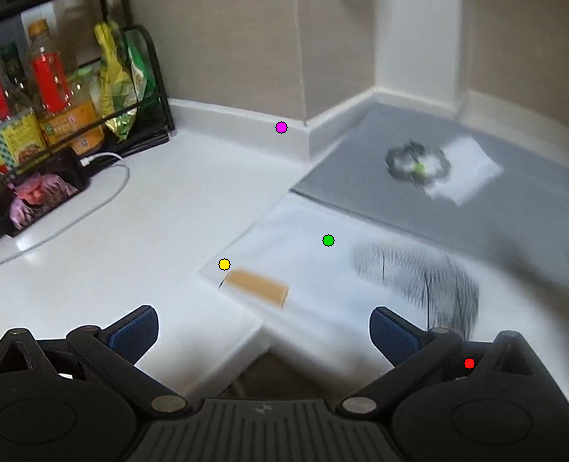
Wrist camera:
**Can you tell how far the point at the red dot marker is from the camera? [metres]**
About 0.081 meters from the camera.

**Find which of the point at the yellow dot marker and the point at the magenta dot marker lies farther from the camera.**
The point at the magenta dot marker sits farther back.

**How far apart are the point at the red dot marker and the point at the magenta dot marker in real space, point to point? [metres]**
~0.399 meters

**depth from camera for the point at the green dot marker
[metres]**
0.308 meters or so.

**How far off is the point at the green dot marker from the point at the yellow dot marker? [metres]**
approx 0.101 meters

